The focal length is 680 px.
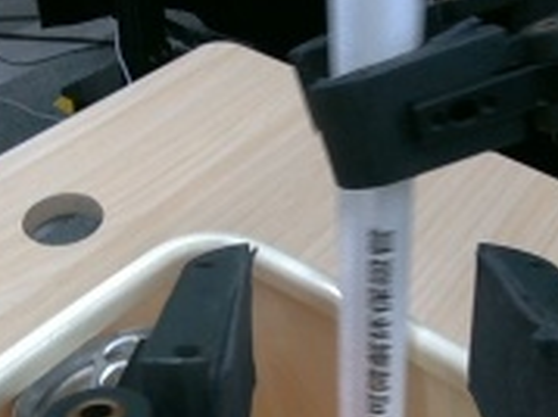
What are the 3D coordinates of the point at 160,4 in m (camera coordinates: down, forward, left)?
(-0.464, 1.598, 0.267)

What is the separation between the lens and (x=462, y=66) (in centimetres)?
12.7

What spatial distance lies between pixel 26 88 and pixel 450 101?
1.741 m

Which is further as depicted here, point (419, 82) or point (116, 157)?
point (116, 157)

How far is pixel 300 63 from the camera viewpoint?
0.184 metres

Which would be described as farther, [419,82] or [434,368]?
[434,368]

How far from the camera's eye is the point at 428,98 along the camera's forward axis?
0.418 ft

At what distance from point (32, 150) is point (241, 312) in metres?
0.440

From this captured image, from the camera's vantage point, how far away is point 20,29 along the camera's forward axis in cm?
191.5

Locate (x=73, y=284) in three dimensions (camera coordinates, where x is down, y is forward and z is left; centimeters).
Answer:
(4.5, 40.0, 12.0)

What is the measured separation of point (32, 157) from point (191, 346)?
1.461 feet

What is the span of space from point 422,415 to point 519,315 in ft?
0.444

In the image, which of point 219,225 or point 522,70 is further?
point 219,225

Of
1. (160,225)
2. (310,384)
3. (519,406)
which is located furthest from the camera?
(160,225)

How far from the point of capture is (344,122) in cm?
13.0

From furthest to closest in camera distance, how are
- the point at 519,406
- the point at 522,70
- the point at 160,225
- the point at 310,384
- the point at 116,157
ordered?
the point at 116,157 > the point at 160,225 > the point at 310,384 > the point at 522,70 > the point at 519,406

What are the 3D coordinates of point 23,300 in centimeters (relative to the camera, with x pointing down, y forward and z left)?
(5.3, 39.1, 14.5)

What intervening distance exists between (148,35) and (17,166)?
1.189 m

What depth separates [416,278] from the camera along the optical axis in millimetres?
412

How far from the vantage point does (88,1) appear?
5.419 ft

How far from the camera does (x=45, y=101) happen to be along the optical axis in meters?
1.697

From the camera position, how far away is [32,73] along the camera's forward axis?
1.763m
